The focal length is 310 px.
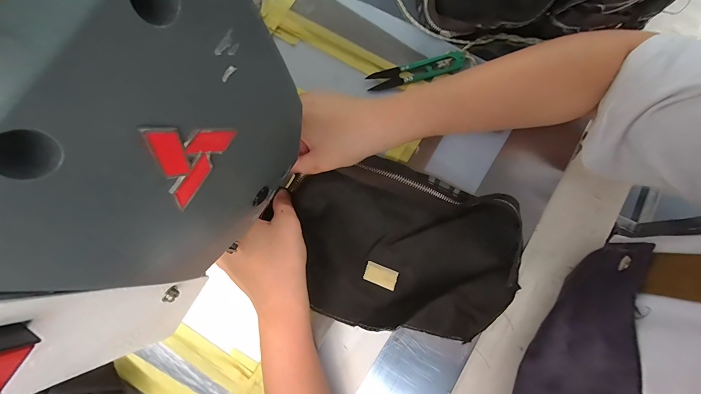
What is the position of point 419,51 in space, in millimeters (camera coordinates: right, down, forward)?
(78, -164, 346)

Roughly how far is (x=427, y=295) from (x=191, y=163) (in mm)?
243

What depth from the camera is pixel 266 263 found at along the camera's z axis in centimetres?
24.7

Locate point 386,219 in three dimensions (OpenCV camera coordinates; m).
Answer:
(0.035, 0.022, 0.299)

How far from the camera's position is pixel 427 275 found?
29.3 cm

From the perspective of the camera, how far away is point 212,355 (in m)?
0.293

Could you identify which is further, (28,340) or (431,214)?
(431,214)

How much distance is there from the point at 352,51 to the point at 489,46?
0.526ft

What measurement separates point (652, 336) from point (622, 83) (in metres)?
0.188

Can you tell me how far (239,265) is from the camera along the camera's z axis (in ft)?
0.803

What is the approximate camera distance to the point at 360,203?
0.299 m

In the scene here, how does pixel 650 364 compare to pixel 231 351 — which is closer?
pixel 650 364

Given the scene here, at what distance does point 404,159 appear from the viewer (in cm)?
32.4

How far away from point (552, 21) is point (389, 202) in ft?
0.833

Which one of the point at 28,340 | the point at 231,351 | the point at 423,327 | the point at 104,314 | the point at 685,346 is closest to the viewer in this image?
the point at 28,340

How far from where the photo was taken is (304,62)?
35.3 cm

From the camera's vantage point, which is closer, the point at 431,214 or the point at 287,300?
the point at 287,300

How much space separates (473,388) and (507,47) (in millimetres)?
364

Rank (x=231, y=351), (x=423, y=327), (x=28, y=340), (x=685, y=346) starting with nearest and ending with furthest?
(x=28, y=340)
(x=685, y=346)
(x=423, y=327)
(x=231, y=351)

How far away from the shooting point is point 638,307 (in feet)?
0.684

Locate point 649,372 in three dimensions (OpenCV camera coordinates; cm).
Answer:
(18.9, 11.1, 19.4)

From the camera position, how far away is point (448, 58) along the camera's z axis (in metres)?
0.333

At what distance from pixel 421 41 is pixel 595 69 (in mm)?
171
